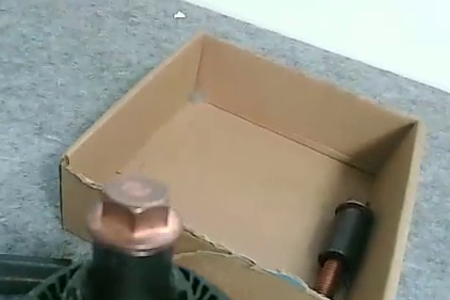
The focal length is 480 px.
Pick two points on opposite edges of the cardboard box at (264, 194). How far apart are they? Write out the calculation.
Real span ≈ 15.2 cm
Edge pixels: (101, 118), (402, 260)
Span in the image = √((402 - 101)² + (260 - 118)²) = 333 px
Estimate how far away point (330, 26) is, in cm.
43.3
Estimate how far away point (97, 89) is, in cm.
35.0
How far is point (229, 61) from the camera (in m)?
0.325
